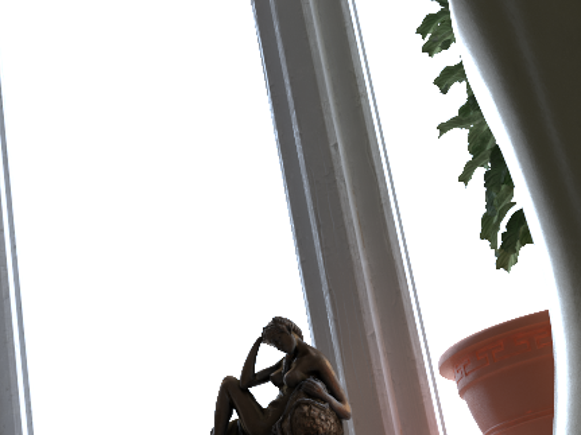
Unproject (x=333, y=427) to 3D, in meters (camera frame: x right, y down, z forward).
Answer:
(0.05, 0.25, 1.40)

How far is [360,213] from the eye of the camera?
5.34 feet

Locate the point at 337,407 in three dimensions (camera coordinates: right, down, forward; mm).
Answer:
(57, 228, 1426)

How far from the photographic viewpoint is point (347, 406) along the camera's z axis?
4.71ft

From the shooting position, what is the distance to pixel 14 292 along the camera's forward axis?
1.93 metres

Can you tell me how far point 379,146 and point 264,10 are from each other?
0.30 meters

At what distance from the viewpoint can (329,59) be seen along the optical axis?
1713mm

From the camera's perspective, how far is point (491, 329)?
3.98ft

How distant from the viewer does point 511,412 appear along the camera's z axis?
122 centimetres

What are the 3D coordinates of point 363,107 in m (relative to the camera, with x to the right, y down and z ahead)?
(0.10, -0.15, 1.67)

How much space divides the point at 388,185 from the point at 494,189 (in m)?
0.30

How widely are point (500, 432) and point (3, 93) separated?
1189 millimetres

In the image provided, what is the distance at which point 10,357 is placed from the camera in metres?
1.88

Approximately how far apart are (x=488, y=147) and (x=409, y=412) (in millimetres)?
354

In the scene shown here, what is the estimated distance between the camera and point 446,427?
1.53m

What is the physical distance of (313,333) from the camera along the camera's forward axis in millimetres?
1616

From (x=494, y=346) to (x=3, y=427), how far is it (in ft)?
3.03
